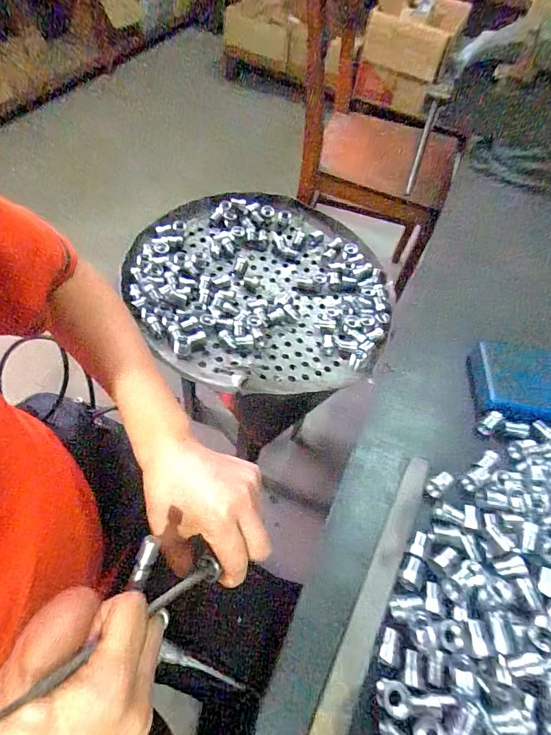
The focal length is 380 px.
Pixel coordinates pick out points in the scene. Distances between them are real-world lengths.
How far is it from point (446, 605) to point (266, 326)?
37.4 cm

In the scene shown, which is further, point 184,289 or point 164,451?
point 184,289

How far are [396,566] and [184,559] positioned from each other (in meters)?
0.187

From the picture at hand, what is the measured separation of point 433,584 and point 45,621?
11.38 inches

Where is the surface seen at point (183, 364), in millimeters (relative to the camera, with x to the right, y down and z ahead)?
(-113, -3, 468)

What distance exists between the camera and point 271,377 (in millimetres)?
480

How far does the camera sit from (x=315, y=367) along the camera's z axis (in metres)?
0.513

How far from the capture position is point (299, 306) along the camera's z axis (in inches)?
22.76

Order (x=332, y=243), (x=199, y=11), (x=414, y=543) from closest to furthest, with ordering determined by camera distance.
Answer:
1. (x=199, y=11)
2. (x=414, y=543)
3. (x=332, y=243)

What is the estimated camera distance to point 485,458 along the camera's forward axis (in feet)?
1.291

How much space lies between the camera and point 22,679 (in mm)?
172

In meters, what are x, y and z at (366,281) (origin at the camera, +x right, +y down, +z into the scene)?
(0.141, -0.133, 0.590)

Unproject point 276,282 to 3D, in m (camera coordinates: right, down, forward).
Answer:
(0.001, -0.135, 0.603)

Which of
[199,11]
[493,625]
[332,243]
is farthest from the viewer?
[332,243]

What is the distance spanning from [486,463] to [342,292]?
1.020 ft

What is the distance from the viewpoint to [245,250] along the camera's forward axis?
2.016 ft

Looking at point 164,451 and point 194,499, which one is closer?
point 194,499

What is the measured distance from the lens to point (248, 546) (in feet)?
0.858

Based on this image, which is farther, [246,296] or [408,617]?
[246,296]

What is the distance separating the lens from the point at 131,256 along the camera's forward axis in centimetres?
54.9

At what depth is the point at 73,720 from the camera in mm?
169

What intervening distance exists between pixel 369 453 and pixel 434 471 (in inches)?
2.63

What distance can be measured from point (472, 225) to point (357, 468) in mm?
402
